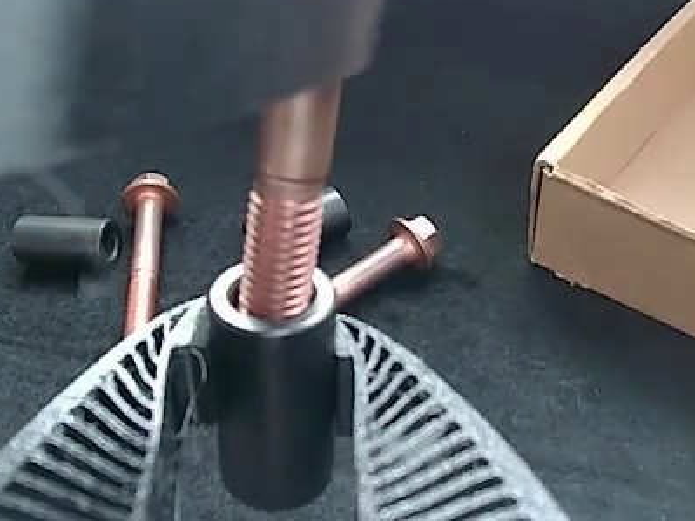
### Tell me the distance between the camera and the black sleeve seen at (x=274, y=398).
That's 112 mm.

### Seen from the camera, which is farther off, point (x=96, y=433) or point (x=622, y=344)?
Point (x=622, y=344) is further.

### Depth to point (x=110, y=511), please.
That's 85 mm.

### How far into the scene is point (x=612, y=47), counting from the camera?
Approximately 356 mm.

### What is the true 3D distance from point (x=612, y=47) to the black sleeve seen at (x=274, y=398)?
approx 298 mm

